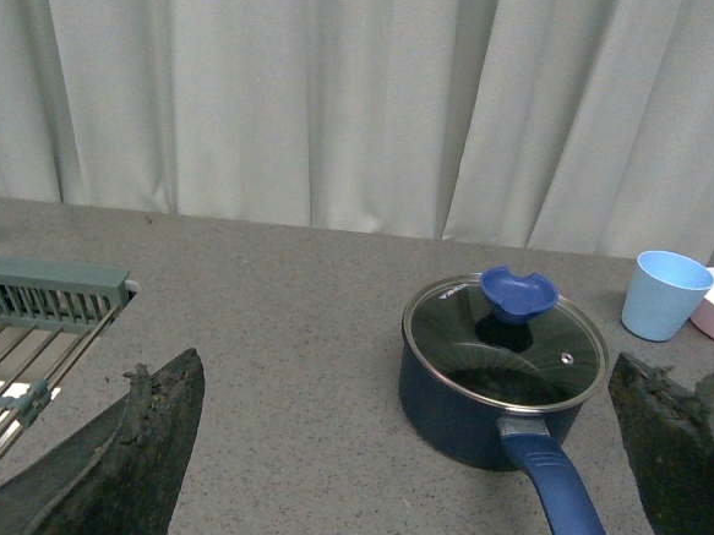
[request] What's the spatial distance between the spot at x=174, y=337 and the spot at x=192, y=500, in millimeters? Leave out the unit.
[reply] 199
[request] Which has the larger distance to the camera, the spot at x=415, y=26 or the spot at x=239, y=399?
[reply] spot at x=415, y=26
[request] Camera-to-spot at x=82, y=503 range, in millimeters? Leave out the unit.
[reply] 62
[request] How far off is the spot at x=655, y=7 from whoever took this picture, in millimeters? Leave out the unit.
[reply] 537
[request] Between the spot at x=415, y=26 and the spot at x=655, y=7, how far is it, in millimeters? Leave out the unit.
[reply] 262
[request] The spot at x=82, y=503 is how far from the spot at x=546, y=53, in millimeters? Leave out the unit.
[reply] 650
[request] For this photo, is the spot at x=174, y=337 or the spot at x=192, y=500 closer to the camera?
[reply] spot at x=192, y=500
[request] I'm checking: the spot at x=546, y=53 further than 1000 mm from the camera? Return a boolean.
[reply] False
